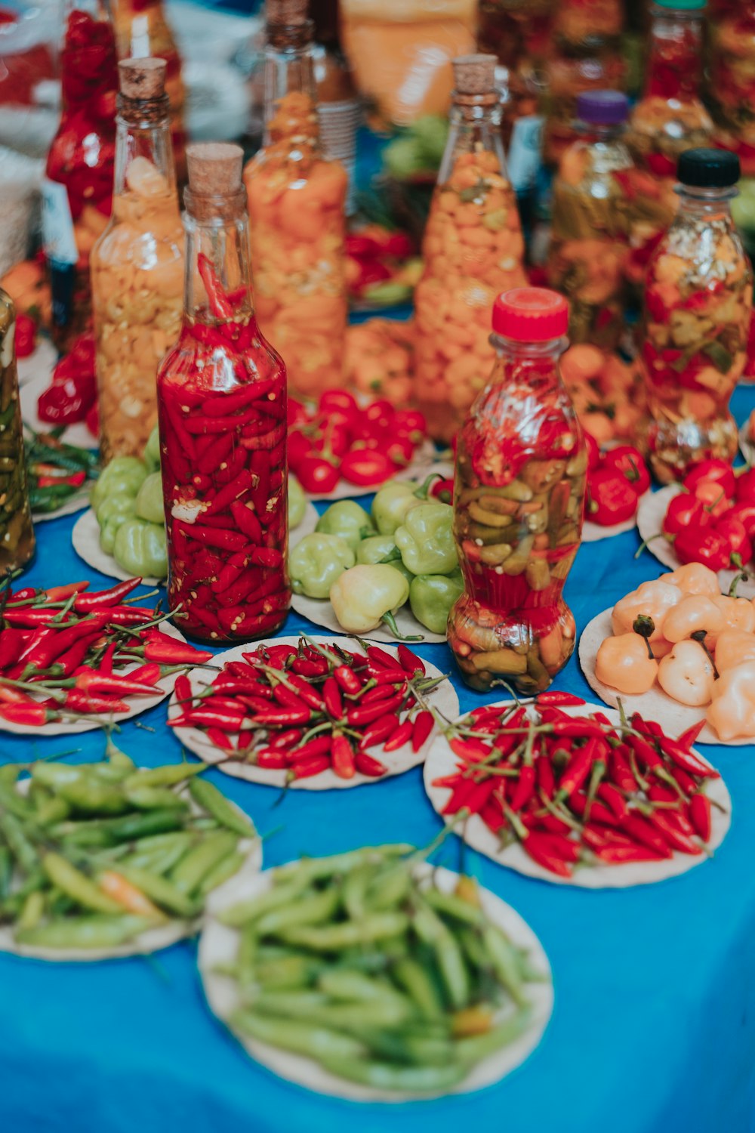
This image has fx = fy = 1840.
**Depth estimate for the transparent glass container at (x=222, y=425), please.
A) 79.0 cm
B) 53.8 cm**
A

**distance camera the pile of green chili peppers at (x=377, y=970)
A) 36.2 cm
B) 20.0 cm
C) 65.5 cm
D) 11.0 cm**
C

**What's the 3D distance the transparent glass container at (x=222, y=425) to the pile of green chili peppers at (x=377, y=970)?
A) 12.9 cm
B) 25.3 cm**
B

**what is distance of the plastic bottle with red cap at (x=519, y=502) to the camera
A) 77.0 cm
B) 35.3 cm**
A

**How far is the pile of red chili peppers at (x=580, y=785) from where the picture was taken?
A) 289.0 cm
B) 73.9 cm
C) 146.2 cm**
B

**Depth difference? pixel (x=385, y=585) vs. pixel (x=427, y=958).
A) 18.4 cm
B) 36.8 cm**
A

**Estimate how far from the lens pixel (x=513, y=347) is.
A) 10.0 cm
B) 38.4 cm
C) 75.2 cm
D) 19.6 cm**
C

